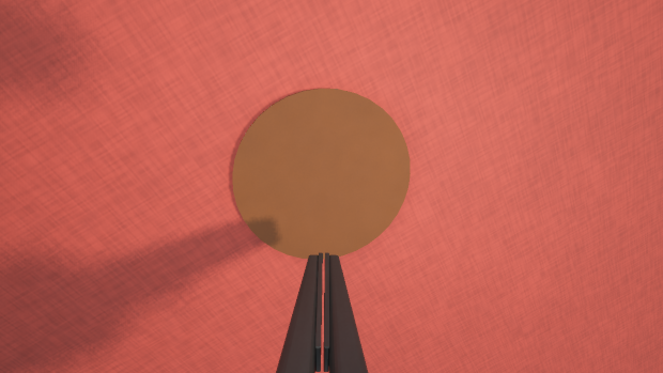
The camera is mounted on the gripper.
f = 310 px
Query: Tell me the depth offset from the point at (487, 10) to the point at (611, 276). Answer in cm.
Result: Compared with the point at (487, 10), the point at (611, 276) is farther from the lens by 9.1 centimetres.
Query: Identify whichever of the coaster located at (321, 173) and the point at (478, 345) lies farther from the camera.
Result: Comparing how far the coaster located at (321, 173) and the point at (478, 345) are from the camera, the farther is the point at (478, 345).
Query: Not the pixel distance, the real one: how far is the coaster located at (321, 173) from the point at (611, 276)? Answer in cm.
Result: The segment joining the coaster located at (321, 173) and the point at (611, 276) has a length of 25.7 centimetres.
Query: Determine whether the point at (372, 338) is located at a distance greater than 40 centimetres from the camera. (yes/no)
Result: No.
Query: camera to the point at (82, 251) longer than camera to the point at (476, 171)? (yes/no)
Result: No.
Query: Estimate how far from the lens the point at (275, 285) is. Answer in cm.
Result: The distance between the lens and the point at (275, 285) is 19.2 centimetres.
Query: How distant is the point at (372, 338) from the point at (82, 251)? Answer in cm.
Result: In the real scene, the point at (82, 251) and the point at (372, 338) are separated by 18.8 centimetres, point to point.
